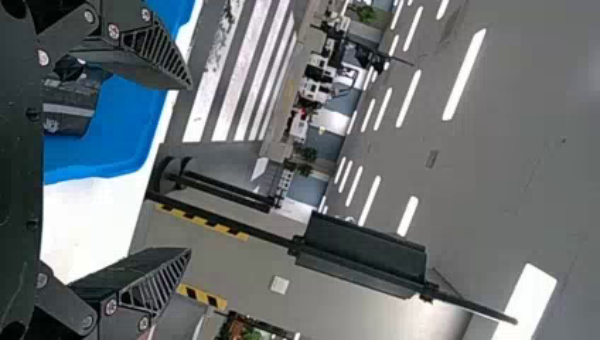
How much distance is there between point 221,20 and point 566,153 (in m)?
2.68

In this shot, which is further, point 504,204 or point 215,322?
point 215,322

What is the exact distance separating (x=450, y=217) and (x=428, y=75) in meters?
3.27

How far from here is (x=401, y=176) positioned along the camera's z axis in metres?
5.07

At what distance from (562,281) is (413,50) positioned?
6274mm

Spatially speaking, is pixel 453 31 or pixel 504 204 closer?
pixel 504 204

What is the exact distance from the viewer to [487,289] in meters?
2.32

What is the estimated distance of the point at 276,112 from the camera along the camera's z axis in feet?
20.20

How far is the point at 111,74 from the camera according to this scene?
349 mm

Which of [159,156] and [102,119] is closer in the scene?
[102,119]

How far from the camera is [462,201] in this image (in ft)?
10.07

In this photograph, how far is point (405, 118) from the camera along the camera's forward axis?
5.96 metres

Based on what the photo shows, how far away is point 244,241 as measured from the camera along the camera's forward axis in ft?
7.73

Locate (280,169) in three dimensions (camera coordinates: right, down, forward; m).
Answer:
(-0.590, 0.030, 9.157)

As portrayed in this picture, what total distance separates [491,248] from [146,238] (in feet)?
8.96

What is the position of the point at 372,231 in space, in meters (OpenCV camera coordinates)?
(0.410, 0.360, 1.742)

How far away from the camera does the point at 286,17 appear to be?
14.885 ft
